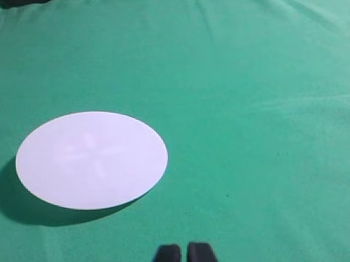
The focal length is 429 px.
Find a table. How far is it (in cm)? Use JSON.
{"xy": [265, 231], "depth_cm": 28.4}
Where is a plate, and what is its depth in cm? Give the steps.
Pixel: (91, 160)
Opposite edges: (16, 160), (167, 160)
Apparent size = 167 - 16 = 151 px
True size: about 11.8 cm
Depth = focal length * true size / apparent size = 429 * 11.8 / 151 = 33.5 cm
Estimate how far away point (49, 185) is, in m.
0.320
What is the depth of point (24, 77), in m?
0.472
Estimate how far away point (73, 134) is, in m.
0.365
